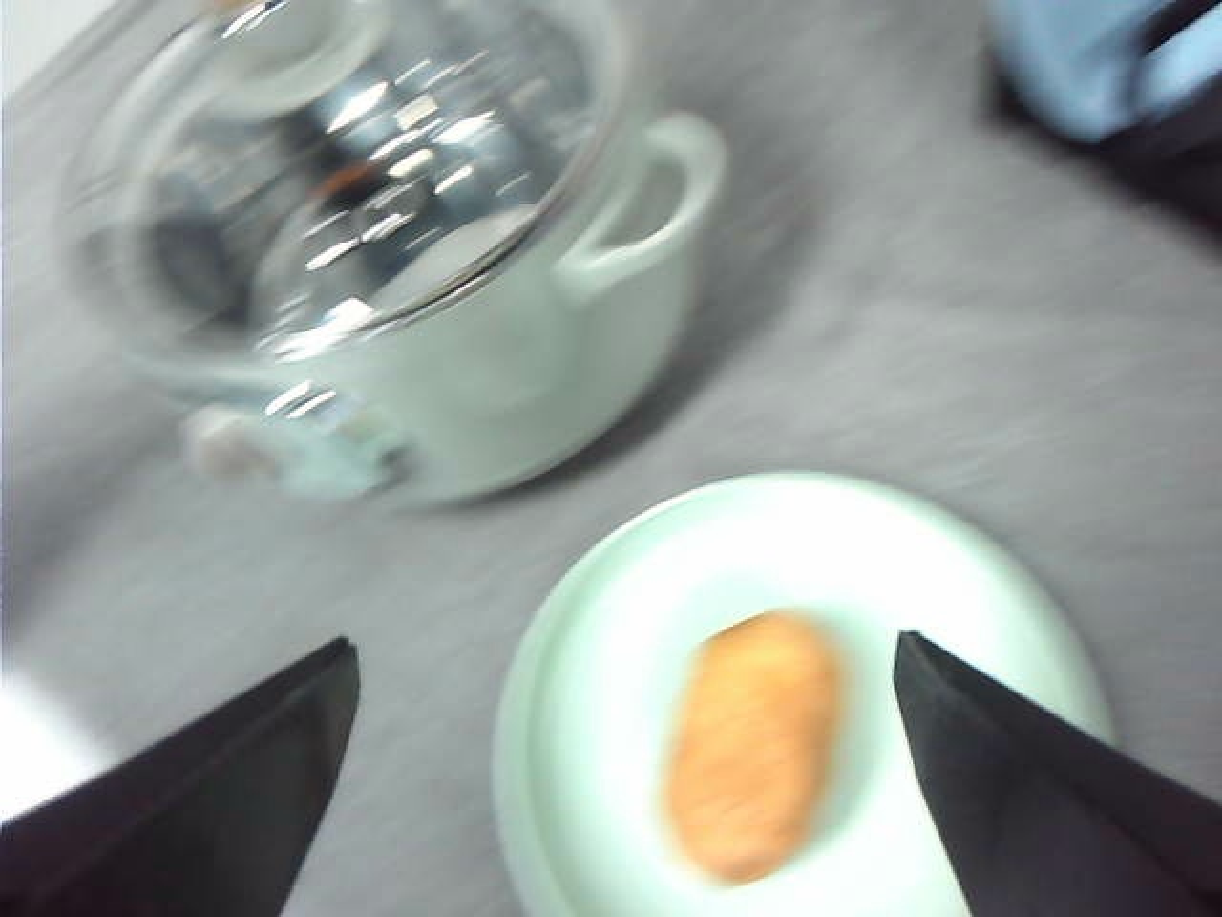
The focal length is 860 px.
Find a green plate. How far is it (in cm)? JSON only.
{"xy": [631, 575], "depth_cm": 35.4}
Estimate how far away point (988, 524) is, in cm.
34.3
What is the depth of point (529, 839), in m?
0.33
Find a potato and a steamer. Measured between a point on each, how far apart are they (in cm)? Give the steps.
Potato: pixel (755, 747), depth ≈ 27.2 cm
Steamer: pixel (499, 365), depth ≈ 31.7 cm
Difference in the image plane ≈ 15.2 cm
Depth difference = 31.7 - 27.2 = 4.5 cm
Distance = √(difference in the image plane² + depth difference²) = √(15.2² + 4.5²) = 15.9 cm
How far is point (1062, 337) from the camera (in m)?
0.37
